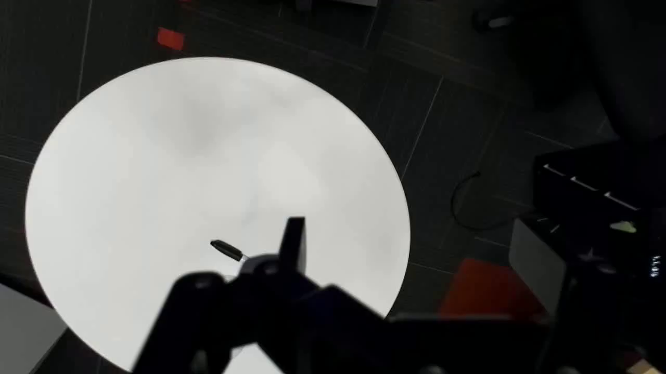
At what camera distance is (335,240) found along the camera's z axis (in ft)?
2.093

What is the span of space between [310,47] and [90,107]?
799 millimetres

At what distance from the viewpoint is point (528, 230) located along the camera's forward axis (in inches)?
5.79

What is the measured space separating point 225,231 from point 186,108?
7.85 inches

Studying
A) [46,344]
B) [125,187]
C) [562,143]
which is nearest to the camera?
[125,187]

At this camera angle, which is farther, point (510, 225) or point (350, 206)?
point (510, 225)

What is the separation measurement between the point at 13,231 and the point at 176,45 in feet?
2.667

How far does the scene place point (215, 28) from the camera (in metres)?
1.151

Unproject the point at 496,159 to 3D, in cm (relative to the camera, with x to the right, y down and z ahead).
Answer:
(58.6, -10.7, 140.1)

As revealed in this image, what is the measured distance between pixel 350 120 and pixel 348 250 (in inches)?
8.68

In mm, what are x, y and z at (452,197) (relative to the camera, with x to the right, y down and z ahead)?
(436, 33, 1431)

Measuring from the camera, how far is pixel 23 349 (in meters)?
1.163

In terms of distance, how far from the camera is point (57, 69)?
3.700ft

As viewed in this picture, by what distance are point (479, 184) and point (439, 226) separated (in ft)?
0.714

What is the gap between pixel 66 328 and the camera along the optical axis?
136.0cm

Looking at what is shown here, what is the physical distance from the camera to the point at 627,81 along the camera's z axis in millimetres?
875

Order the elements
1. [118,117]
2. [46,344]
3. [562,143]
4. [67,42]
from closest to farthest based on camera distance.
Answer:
[118,117] < [67,42] < [46,344] < [562,143]

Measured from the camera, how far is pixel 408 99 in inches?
50.88

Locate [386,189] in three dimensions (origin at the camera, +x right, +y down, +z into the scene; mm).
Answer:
(82, 1, 620)

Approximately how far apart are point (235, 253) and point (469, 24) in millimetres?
1072

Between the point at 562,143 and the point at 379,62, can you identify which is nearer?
the point at 379,62

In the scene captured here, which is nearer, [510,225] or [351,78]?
[351,78]

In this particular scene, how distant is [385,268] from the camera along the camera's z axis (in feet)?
2.197
